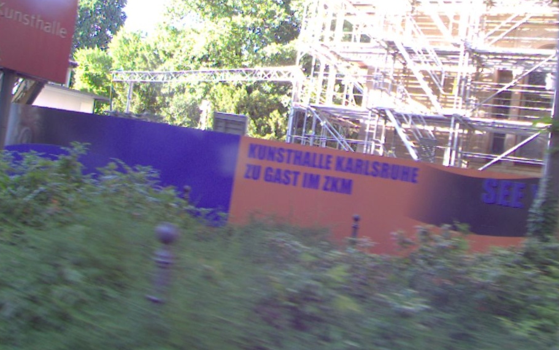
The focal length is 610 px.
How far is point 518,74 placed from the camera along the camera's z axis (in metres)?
19.3

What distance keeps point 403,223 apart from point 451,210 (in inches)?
28.9

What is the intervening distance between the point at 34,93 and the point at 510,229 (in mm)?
14702

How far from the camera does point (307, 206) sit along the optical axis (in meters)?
9.45

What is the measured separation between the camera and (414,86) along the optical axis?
2091 cm

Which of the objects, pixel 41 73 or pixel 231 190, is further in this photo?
pixel 231 190

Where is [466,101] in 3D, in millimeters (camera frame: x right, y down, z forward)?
(5639, -2141, 17982)

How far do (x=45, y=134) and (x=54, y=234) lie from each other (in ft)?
18.6

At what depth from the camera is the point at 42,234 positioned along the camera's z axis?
5.57 m

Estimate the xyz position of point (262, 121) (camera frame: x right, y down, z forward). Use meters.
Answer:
(-1.16, -3.69, 43.63)

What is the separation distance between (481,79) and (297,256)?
602 inches

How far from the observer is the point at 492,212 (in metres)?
8.67

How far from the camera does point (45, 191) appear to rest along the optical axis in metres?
6.06

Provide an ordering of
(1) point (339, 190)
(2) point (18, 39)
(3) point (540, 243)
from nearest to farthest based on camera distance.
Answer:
(3) point (540, 243), (2) point (18, 39), (1) point (339, 190)

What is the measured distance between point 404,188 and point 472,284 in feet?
15.0

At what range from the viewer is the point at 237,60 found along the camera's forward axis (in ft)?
176

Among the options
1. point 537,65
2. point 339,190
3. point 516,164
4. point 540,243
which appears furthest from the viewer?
point 516,164

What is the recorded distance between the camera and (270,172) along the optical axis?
961 centimetres

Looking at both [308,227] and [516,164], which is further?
[516,164]

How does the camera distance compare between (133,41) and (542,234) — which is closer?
(542,234)

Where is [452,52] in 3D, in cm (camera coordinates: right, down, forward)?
(533, -361, 1832)

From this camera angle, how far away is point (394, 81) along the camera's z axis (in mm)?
17700

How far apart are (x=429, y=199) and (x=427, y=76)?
12.6 meters
